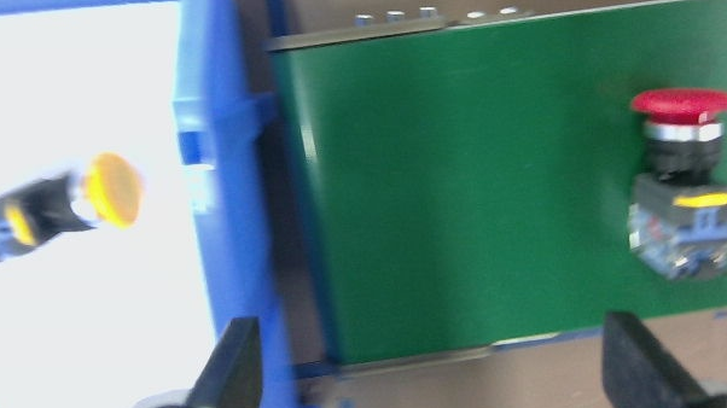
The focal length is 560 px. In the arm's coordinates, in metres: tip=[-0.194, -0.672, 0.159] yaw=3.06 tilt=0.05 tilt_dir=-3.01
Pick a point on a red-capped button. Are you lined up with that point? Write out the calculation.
Red-capped button: pixel (690, 106)
Spot straight below the gripper: (401, 232)
Offset right in the image ≈ 0.122 m
Offset up in the image ≈ 0.055 m
Image right, in the arm's axes = (cos(yaw), sin(yaw)) = (cos(3.06), sin(3.06)) = (-0.997, 0.082)
Image up, in the arm's axes = (-sin(yaw), cos(yaw)) = (-0.082, -0.997)
Move = offset right · image right + offset up · image up = 0.122 · (-0.997, 0.082) + 0.055 · (-0.082, -0.997) = (-0.126, -0.045) m
Target = tip + move = (-0.194, -0.672) + (-0.126, -0.045) = (-0.320, -0.717) m
Length of the move = √((-0.126)² + (-0.045)²) = 0.134 m
Lined up (within 0.02 m)? 0.134 ≥ 0.02, so no
